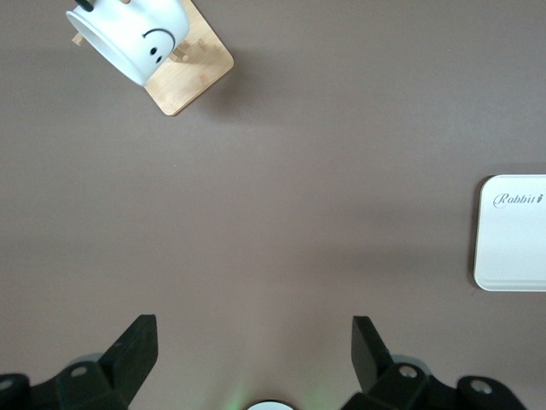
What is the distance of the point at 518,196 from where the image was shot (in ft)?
1.975

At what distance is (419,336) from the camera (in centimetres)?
65.4

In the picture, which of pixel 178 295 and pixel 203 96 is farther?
pixel 178 295

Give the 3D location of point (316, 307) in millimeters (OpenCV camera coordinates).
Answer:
(82, 195, 656)

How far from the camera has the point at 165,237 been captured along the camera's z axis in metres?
0.651

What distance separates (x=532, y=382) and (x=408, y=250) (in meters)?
0.370

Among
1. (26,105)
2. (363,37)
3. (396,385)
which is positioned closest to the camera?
(396,385)

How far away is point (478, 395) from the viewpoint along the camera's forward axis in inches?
3.61

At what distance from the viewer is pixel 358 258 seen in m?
0.638

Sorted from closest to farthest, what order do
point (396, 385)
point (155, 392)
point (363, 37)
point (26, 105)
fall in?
1. point (396, 385)
2. point (363, 37)
3. point (26, 105)
4. point (155, 392)

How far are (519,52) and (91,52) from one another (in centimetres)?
76.6

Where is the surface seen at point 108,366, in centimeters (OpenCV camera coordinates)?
(-5.8, 5.4, 11.3)

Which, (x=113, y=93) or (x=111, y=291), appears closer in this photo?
(x=113, y=93)

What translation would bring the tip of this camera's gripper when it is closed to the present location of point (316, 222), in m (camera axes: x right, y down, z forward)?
(0.089, -0.036, 0.467)

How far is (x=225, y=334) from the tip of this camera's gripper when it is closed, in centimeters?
55.4

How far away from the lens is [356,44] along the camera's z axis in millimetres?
582

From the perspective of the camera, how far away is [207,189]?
2.077ft

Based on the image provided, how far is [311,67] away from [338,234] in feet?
1.020

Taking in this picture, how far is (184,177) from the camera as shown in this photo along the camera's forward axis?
632 millimetres

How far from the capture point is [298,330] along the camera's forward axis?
2.183ft

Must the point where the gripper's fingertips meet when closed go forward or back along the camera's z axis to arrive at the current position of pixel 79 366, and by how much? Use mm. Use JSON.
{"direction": "back", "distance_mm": 60}

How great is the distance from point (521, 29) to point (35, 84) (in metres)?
0.883

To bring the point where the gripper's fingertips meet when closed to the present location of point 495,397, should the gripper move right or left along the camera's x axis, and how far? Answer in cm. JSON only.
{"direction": "right", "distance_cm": 7.1}

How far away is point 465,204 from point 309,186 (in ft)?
0.960

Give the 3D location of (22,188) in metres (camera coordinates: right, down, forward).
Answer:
(-0.504, -0.040, 0.651)

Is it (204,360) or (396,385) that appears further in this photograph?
(204,360)

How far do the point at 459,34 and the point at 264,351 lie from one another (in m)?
0.695
